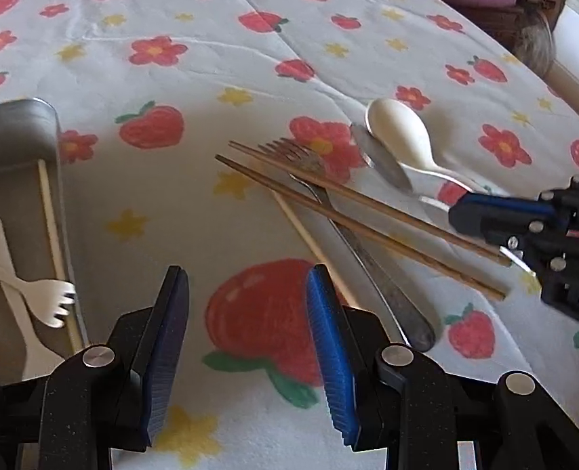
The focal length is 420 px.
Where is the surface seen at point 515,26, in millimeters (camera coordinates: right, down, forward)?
(754, -635, 1081)

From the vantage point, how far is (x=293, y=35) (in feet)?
1.29

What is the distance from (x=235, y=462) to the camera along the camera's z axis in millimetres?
174

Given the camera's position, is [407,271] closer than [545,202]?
No

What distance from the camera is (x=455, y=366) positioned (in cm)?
21.8

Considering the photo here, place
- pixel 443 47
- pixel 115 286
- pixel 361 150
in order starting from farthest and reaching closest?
pixel 443 47 > pixel 361 150 > pixel 115 286

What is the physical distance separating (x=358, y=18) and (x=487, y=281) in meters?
0.35

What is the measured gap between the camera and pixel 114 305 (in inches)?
8.12

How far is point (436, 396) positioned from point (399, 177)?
0.24 m

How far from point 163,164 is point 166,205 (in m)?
0.04

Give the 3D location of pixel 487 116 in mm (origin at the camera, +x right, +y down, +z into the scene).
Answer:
(198, -109, 366)

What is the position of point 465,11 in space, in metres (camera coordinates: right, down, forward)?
(0.489, -0.573, 0.929)

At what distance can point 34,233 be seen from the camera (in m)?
0.22

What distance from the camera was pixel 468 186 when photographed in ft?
0.97

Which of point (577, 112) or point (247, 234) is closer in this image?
point (247, 234)

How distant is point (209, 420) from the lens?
183mm

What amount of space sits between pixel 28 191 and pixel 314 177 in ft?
0.62

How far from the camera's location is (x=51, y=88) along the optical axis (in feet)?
0.96

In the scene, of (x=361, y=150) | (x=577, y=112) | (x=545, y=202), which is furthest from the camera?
(x=577, y=112)

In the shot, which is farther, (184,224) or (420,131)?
(420,131)

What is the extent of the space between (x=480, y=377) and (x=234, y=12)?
41.4cm

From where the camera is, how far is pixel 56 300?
18.2 cm

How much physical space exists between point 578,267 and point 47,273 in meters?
0.26
